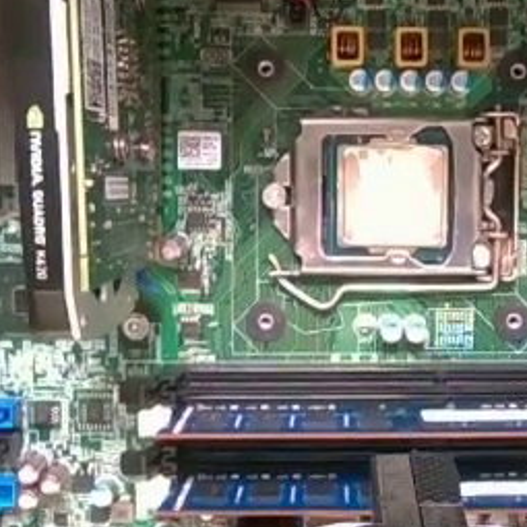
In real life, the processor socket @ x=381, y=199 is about 0.076 m long.
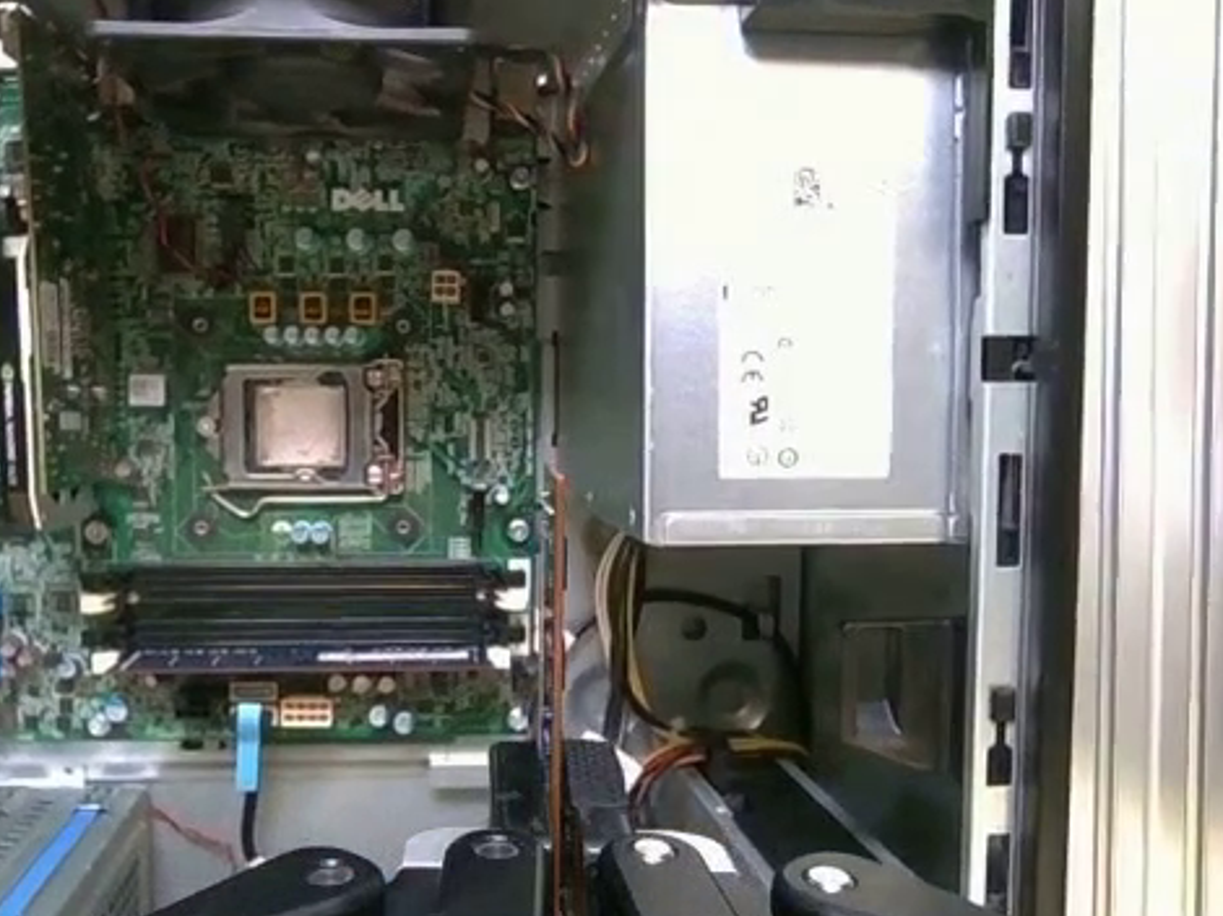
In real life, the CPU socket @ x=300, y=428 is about 0.068 m long.
